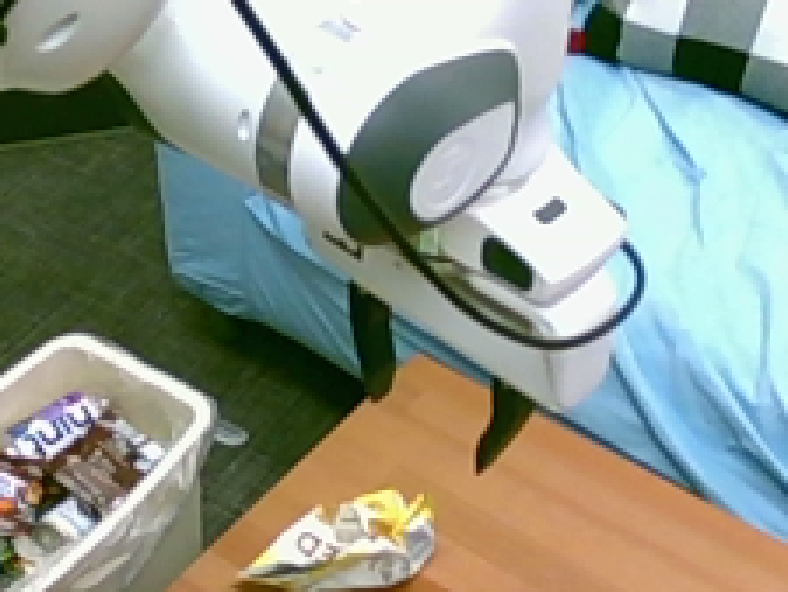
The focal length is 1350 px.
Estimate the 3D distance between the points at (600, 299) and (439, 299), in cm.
9.6
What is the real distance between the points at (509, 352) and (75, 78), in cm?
36.9
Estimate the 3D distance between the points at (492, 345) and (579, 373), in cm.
5.3
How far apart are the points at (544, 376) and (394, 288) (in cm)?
10.9
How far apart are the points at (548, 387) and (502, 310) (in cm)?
4.7
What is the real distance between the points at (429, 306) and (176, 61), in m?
0.224
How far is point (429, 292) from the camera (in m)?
0.749
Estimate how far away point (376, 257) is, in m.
0.769
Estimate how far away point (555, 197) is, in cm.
67.6
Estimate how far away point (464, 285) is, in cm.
72.8
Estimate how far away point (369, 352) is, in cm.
83.9
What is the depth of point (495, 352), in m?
0.733
